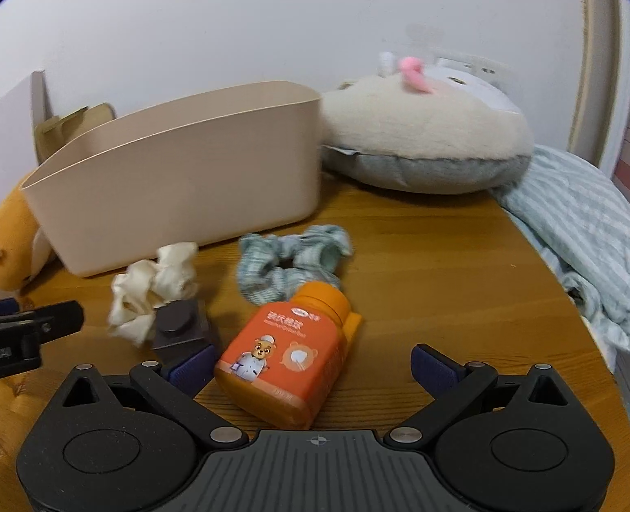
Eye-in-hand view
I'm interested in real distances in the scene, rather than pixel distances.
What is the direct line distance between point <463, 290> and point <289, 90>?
28.8 centimetres.

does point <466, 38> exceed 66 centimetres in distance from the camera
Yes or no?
No.

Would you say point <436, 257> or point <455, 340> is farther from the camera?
Point <436, 257>.

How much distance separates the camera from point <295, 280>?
19.3 centimetres.

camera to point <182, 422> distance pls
5.8 centimetres.

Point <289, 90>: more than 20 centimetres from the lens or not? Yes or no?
Yes.

